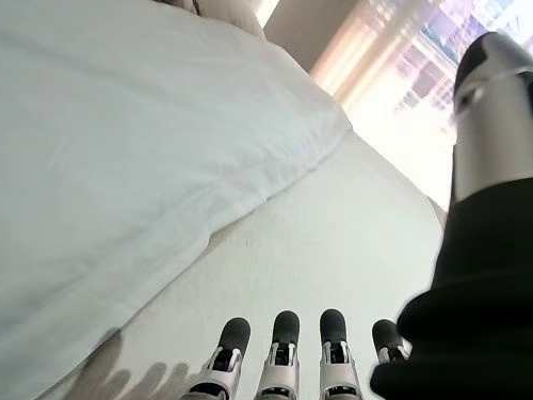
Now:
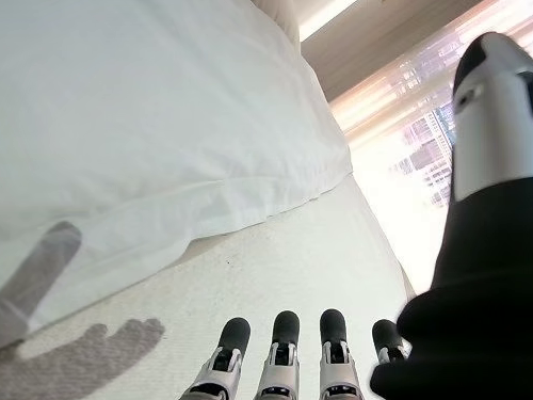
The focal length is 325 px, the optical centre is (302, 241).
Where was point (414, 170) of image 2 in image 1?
[419, 99]
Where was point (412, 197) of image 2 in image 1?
[427, 129]
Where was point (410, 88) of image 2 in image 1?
[388, 19]
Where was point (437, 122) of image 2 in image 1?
[427, 41]
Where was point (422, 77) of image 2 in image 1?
[396, 3]
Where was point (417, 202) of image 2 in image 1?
[434, 131]
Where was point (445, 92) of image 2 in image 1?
[424, 7]
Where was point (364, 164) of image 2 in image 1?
[368, 115]
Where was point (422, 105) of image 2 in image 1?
[406, 31]
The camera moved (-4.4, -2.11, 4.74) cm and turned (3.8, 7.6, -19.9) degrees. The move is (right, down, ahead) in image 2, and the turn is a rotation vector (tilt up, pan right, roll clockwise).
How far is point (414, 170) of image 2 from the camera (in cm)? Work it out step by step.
In image 1: (419, 99)
Lens distortion: small
Corrected for the turn = (419, 99) rotated by (-3.8, -7.6, 19.9) degrees = (406, 167)
Disparity in x = 406 - 414 = -8 px, too small to triangulate
Depth by eye: about 233.5 cm
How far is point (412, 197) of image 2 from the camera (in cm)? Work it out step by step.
In image 1: (427, 129)
Lens distortion: small
Corrected for the turn = (427, 129) rotated by (-3.8, -7.6, 19.9) degrees = (404, 195)
Disparity in x = 404 - 412 = -8 px, too small to triangulate
Depth by eye: about 240.0 cm
